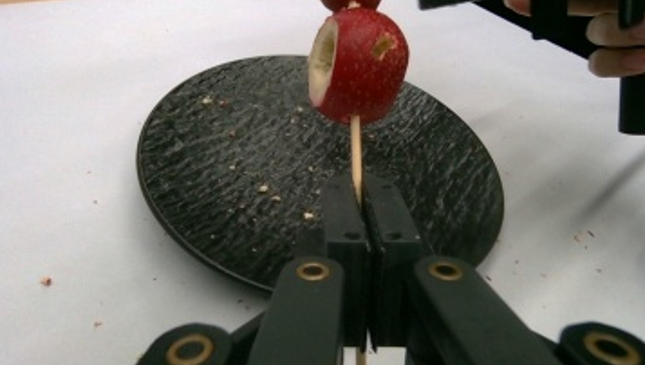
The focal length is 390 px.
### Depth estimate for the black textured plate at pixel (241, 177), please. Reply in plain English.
Its depth is about 0.21 m.

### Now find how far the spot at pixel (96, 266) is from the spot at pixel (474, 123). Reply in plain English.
Roughly 0.28 m in a straight line.

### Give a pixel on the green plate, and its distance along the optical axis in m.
No green plate in view, so I can't say.

